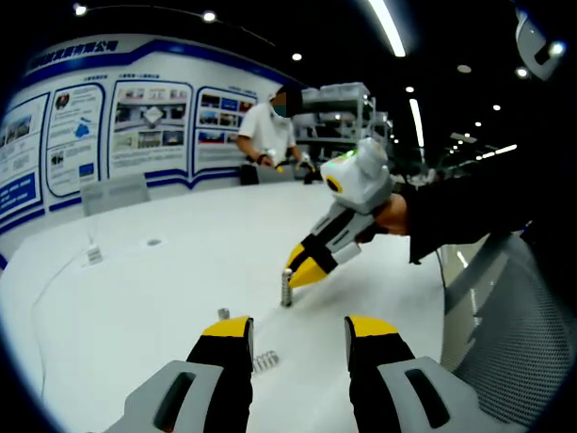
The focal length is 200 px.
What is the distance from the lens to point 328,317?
24.0 cm

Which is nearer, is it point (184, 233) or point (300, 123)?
point (184, 233)

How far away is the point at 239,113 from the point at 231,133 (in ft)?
1.04

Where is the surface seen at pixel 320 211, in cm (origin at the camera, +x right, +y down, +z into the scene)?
(12.6, -2.1, 78.1)

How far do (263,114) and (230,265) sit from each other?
4.566 ft

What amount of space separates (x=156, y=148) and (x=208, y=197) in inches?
55.15

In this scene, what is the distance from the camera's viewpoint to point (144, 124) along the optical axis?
1504 mm

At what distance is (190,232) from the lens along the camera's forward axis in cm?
50.9

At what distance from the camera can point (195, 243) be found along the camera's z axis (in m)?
0.44

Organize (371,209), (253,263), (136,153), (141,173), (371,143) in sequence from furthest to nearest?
(136,153) → (141,173) → (253,263) → (371,209) → (371,143)

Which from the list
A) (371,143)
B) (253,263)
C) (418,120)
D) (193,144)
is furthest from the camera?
(418,120)

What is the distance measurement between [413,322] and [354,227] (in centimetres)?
17.1

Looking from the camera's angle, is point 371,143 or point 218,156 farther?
point 218,156

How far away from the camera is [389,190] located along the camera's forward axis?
21.7cm

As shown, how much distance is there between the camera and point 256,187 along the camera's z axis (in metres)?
1.33

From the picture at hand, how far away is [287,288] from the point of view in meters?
0.25

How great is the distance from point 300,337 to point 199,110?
2500 millimetres

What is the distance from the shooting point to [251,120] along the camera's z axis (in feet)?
4.62

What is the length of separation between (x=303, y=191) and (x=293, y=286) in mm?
1045

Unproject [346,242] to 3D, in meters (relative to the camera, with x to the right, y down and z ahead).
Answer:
(0.066, 0.029, 0.218)

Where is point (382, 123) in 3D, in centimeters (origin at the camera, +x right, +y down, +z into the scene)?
(155.2, -156.8, 280.9)

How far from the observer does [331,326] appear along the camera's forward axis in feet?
0.74
